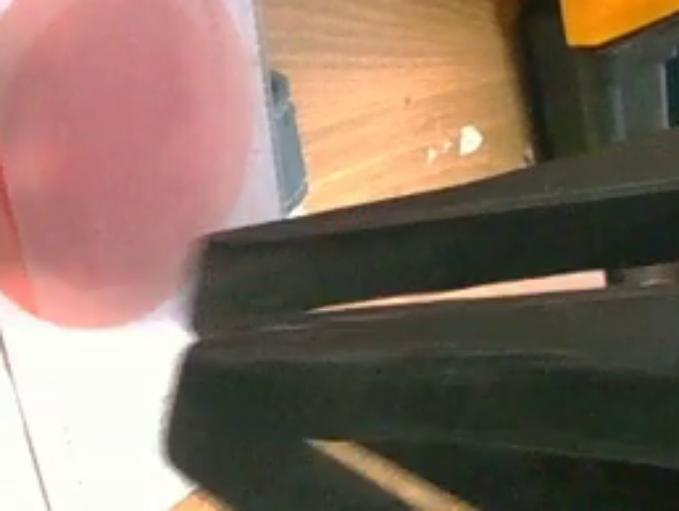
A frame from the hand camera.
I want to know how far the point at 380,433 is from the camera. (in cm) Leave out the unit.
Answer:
10.0
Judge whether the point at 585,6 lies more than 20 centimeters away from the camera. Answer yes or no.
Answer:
yes
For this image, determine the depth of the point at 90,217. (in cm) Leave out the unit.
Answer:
13.7
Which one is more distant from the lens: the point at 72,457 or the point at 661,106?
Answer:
point at 661,106
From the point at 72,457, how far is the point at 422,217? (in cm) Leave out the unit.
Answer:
6.2
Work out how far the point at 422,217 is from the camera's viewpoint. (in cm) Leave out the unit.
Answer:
12.2
